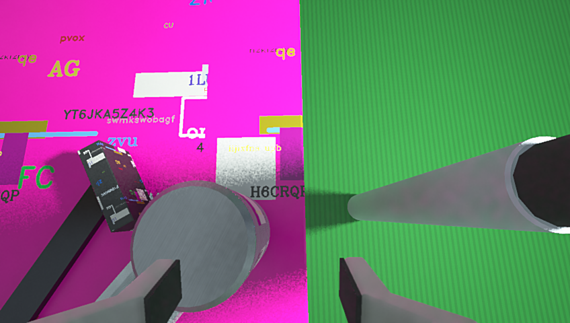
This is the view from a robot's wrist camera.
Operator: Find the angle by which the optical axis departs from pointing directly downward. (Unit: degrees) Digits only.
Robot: 12
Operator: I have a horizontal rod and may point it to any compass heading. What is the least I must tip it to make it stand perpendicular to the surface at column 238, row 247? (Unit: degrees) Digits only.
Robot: 90
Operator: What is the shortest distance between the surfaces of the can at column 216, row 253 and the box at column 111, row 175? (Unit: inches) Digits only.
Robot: 1.5
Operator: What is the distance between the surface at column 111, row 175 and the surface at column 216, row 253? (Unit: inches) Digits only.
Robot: 5.5
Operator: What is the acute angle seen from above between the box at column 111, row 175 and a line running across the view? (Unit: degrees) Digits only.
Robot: 60
